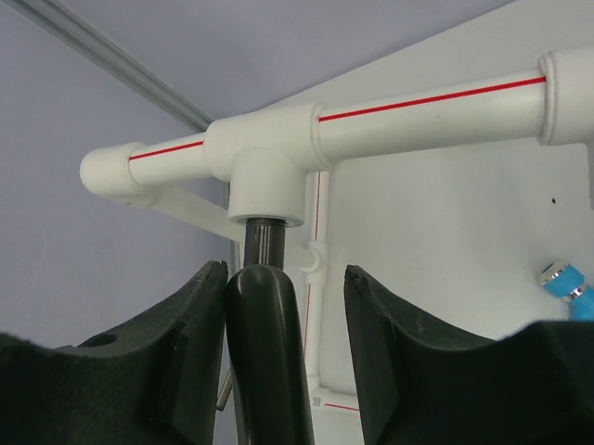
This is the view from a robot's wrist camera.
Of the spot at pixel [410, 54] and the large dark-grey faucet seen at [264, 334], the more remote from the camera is the spot at pixel [410, 54].
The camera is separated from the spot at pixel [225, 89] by 27 inches.
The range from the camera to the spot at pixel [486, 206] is 19 inches.
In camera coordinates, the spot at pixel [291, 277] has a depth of 23 inches.
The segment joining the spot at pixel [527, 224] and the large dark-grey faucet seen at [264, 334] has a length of 18 inches.
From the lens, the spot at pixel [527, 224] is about 18 inches away.
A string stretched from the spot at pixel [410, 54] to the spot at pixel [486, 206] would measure 11 inches.
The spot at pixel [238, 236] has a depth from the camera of 13 inches.
